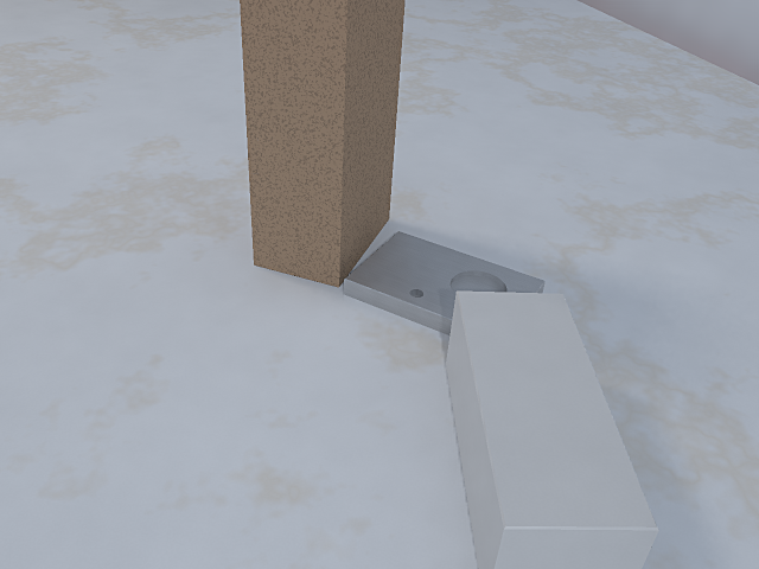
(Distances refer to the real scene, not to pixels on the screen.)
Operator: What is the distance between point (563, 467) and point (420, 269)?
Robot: 18.1 centimeters
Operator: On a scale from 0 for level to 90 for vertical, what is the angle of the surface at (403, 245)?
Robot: 0 degrees
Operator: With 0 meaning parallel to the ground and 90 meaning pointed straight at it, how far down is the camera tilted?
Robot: 35 degrees
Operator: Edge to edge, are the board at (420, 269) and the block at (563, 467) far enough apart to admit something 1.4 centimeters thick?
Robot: No
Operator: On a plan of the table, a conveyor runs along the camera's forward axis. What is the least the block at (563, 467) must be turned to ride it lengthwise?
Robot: 4 degrees
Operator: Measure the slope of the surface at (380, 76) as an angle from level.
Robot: 90 degrees
